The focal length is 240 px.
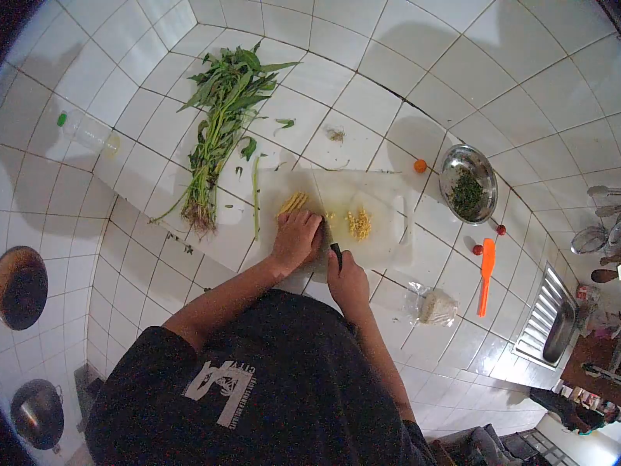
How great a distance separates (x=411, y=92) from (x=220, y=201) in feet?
1.90

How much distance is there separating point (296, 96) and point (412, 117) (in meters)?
0.32

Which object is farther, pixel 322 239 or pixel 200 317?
pixel 322 239

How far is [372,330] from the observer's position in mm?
413

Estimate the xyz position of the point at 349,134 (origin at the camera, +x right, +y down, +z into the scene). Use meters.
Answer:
(0.092, -0.242, 0.547)

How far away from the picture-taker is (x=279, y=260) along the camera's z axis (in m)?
0.48

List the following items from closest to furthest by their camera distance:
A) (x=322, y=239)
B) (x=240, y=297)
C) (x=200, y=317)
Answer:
1. (x=200, y=317)
2. (x=240, y=297)
3. (x=322, y=239)

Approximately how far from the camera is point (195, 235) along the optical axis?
1.705ft

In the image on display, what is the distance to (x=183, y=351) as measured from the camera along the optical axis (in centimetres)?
27.6

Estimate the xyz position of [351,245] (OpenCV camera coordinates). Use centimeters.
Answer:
(9.4, 2.9, 54.3)

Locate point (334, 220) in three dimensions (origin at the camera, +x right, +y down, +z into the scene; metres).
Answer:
(0.055, -0.028, 0.540)

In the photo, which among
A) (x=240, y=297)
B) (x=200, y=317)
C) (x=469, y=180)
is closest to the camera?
(x=200, y=317)

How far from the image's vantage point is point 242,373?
20.0cm

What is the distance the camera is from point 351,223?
544mm

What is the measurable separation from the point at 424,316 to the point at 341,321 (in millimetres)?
271

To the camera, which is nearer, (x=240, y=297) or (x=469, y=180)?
(x=240, y=297)

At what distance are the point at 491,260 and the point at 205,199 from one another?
0.82 meters

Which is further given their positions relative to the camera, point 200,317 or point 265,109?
point 265,109

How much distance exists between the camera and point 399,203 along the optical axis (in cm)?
55.2

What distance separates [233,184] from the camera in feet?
1.75

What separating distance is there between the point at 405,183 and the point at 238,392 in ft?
1.83

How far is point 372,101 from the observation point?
554 mm

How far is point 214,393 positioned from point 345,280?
0.34 metres
